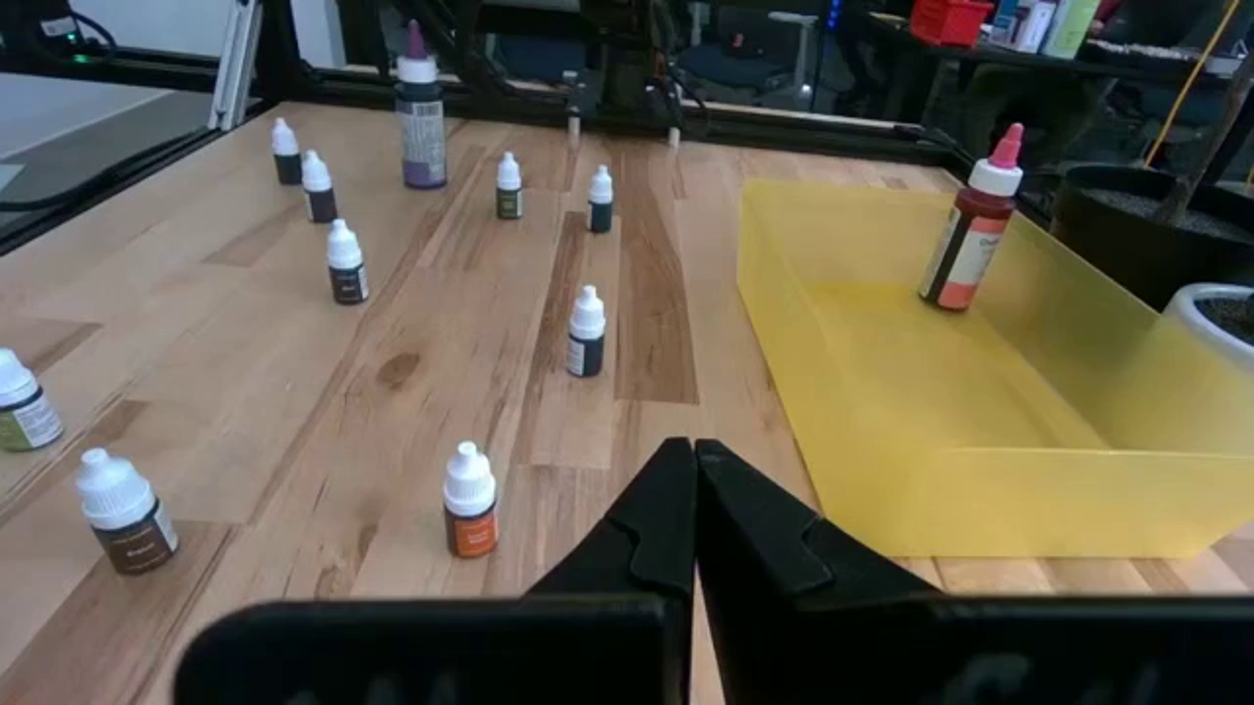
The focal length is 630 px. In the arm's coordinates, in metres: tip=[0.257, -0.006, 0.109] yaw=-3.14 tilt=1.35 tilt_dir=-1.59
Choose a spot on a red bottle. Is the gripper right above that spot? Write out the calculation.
Red bottle: at (972, 224)
Going straight down, the gripper lands: below the picture
Offset right in the picture ≈ 0.218 m
Offset up in the picture ≈ 0.304 m
Picture right, in the arm's axes = (cos(yaw), sin(yaw)) = (cos(-3.14), sin(-3.14)) = (-1.000, -0.002)
Picture up, in the arm's axes = (-sin(yaw), cos(yaw)) = (0.002, -1.000)
Move = offset right * picture right + offset up * picture up = 0.218 * (-1.000, -0.002) + 0.304 * (0.002, -1.000) = (-0.217, -0.304) m
Target = tip + move = (0.257, -0.006) + (-0.217, -0.304) = (0.040, -0.310) m
Distance to move = sqrt((-0.217)^2 + (-0.304)^2) = 0.374 m
Lined up (within 0.02 m)? 0.374 >= 0.02, so no
